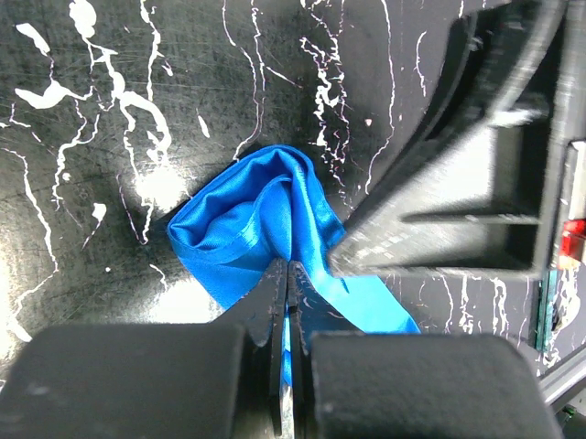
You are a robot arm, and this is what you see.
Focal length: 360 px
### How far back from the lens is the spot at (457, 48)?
15.0 cm.

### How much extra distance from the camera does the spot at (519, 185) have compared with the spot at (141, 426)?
10.2 cm.

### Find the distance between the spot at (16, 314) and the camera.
14.2 cm.

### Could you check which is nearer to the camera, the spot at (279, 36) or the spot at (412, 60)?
The spot at (279, 36).

